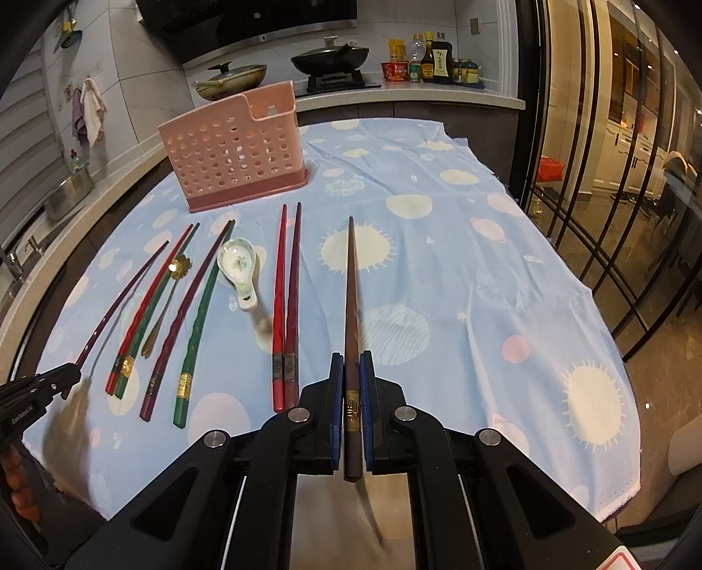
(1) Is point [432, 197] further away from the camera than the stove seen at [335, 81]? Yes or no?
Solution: no
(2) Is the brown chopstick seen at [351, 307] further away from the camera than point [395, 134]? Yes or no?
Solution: no
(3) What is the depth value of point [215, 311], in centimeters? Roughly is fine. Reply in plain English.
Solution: The distance from the camera to point [215, 311] is 21cm.
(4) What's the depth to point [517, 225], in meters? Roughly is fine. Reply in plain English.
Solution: From where the picture was taken, point [517, 225] is about 0.25m away.
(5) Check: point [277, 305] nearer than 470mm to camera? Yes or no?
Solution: yes
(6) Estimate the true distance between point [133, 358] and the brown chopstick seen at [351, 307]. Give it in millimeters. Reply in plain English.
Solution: The brown chopstick seen at [351, 307] lies at a distance from point [133, 358] of about 198mm.
